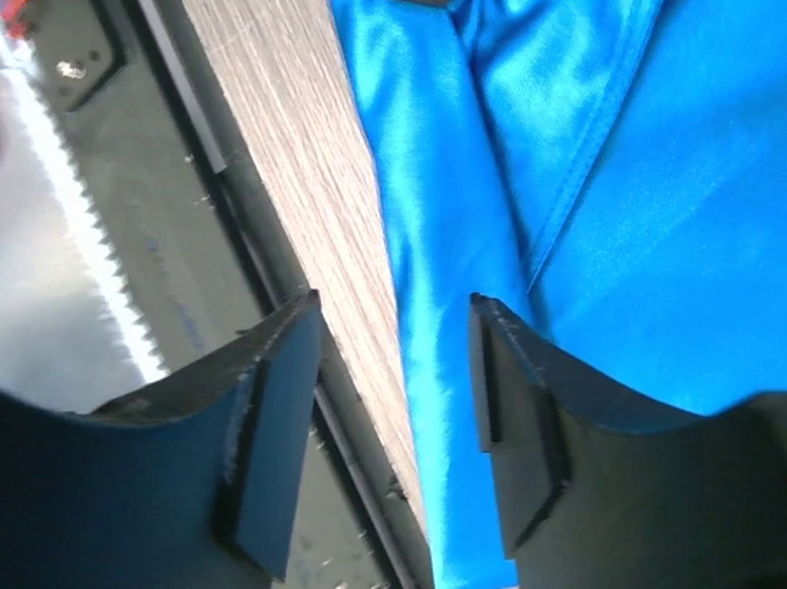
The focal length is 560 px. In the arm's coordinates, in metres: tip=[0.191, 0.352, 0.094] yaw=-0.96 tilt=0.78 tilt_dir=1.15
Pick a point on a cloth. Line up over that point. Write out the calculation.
Cloth: at (614, 138)
Where the gripper would land: (471, 263)
Gap right in the picture ≈ 0.042 m
Gap up in the picture ≈ 0.045 m
Picture right, in the arm's axes = (cos(yaw), sin(yaw)) = (cos(-0.96), sin(-0.96)) = (0.574, -0.819)
Picture up, in the arm's axes = (-sin(yaw), cos(yaw)) = (0.819, 0.574)
Move = gap right · picture right + gap up · picture up = 0.042 · (0.574, -0.819) + 0.045 · (0.819, 0.574) = (0.061, -0.009) m
Goal = tip + move = (0.191, 0.352) + (0.061, -0.009) = (0.252, 0.343) m
Length of the move = √(0.061² + (-0.009)²) = 0.062 m
Lined up to begin with (within 0.02 m)? 0.062 ≥ 0.02, so no
